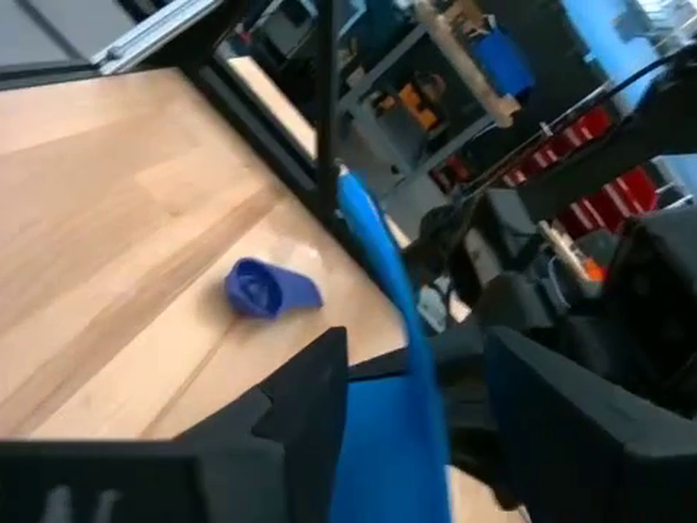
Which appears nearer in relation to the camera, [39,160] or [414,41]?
[39,160]

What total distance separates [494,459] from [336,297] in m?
0.337

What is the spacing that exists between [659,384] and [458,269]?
0.117m

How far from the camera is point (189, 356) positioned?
0.324 metres

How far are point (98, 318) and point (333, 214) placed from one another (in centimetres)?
31.5

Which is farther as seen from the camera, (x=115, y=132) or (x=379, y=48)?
(x=379, y=48)

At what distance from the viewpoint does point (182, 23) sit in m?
0.461

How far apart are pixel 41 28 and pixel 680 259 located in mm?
495

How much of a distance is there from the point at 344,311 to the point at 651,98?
0.341 meters

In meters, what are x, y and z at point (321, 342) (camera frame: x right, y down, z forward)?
(-0.005, 0.016, 0.096)

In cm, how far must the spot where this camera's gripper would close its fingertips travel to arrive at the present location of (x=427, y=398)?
1.7

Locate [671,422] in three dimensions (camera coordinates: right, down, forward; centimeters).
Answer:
(4.3, 2.2, 6.1)

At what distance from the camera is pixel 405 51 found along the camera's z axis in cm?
239.4

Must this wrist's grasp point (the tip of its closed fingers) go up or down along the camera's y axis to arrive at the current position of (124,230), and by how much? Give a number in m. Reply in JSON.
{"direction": "up", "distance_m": 0.042}

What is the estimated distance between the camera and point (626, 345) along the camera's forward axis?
0.528 feet

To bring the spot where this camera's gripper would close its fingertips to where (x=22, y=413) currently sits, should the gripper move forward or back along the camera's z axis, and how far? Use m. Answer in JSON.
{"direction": "forward", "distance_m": 0.127}

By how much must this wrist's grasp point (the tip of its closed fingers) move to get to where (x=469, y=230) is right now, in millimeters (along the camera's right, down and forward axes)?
(46, -35, 129)

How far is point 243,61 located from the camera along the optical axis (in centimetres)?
67.0

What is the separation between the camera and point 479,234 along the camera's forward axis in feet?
0.761

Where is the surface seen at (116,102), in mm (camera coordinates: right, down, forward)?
(-204, -140, 423)

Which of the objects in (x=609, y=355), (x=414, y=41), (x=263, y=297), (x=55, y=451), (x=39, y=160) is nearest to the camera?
(x=55, y=451)

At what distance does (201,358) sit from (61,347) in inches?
3.44

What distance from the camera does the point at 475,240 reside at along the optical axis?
0.762 feet

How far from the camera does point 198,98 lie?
0.528 m

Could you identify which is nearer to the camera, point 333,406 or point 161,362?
point 333,406

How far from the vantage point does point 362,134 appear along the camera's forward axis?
111.13 inches

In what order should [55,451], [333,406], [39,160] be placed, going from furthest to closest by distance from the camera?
[39,160] → [333,406] → [55,451]
